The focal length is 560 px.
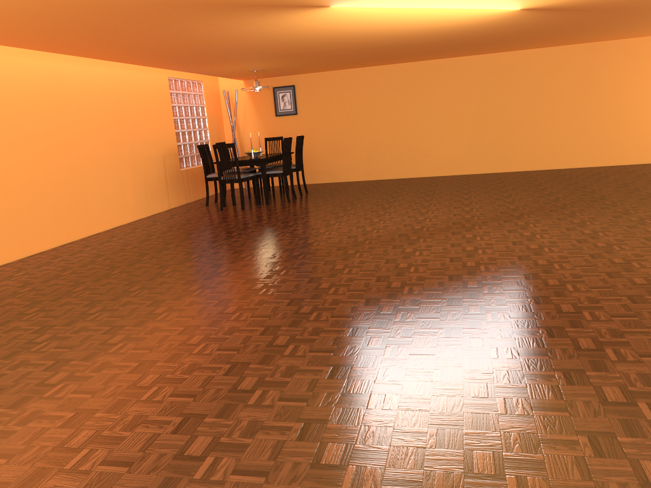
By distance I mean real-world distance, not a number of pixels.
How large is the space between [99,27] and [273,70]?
4181 mm

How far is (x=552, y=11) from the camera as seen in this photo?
16.1 ft

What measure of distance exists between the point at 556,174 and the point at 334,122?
3.36 metres

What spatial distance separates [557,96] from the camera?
26.3 feet

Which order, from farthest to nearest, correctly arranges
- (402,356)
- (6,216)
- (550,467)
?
(6,216) → (402,356) → (550,467)

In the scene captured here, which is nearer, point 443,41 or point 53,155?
point 53,155

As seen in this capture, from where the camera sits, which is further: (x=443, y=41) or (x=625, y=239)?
(x=443, y=41)

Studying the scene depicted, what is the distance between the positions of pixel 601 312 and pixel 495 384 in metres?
0.88

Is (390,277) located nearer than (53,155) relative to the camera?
Yes

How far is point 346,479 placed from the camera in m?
1.50

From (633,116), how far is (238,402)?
7.82 m

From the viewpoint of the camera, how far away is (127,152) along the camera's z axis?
6.56 m

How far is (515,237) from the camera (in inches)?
163

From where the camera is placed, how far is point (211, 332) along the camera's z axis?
2.70 m

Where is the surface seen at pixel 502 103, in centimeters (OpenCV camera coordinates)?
(258, -204, 821)

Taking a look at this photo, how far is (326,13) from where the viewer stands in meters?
4.12

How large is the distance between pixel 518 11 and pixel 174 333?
3.92 m

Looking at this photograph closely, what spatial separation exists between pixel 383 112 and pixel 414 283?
5861mm

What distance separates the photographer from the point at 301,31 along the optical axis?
481 cm

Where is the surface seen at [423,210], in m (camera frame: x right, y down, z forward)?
(0.98, -0.33, 5.64)

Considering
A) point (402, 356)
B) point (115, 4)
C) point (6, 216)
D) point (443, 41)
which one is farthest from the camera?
point (443, 41)

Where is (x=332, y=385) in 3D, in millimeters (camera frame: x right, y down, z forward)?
(27, 514, 2047)

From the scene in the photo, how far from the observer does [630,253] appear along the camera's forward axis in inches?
136
